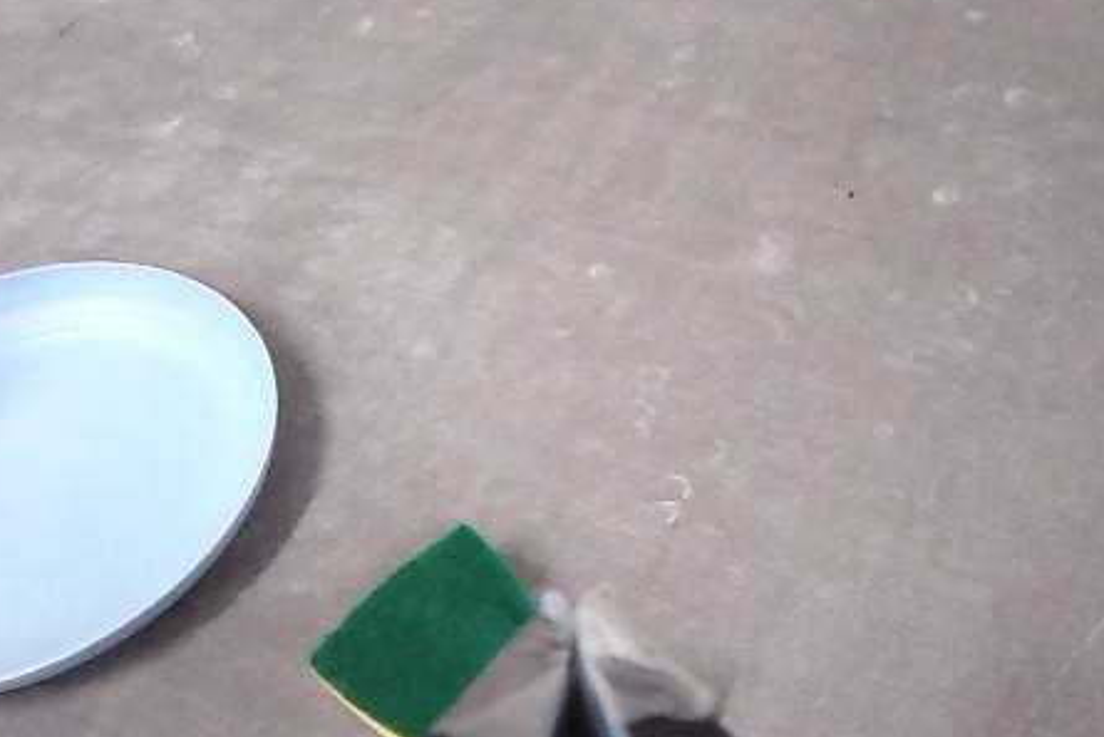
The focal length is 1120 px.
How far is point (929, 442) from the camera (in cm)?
42.5
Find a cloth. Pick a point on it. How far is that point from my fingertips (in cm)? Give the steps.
Where the fingertips would meet: at (574, 632), depth: about 13.4 cm
Cloth: at (425, 629), depth: about 34.8 cm
Ahead = object depth - fingertip depth = 34.8 - 13.4 = 21.4 cm
Right of the fingertips: about -4.7 cm
Down from the fingertips: about 4.0 cm
Straight-line distance = sqrt(ahead^2 + right^2 + down^2) = sqrt(21.4^2 + (-4.7)^2 + 4.0^2) = 22.3 cm
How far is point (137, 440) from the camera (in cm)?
44.8
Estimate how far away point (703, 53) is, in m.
0.599
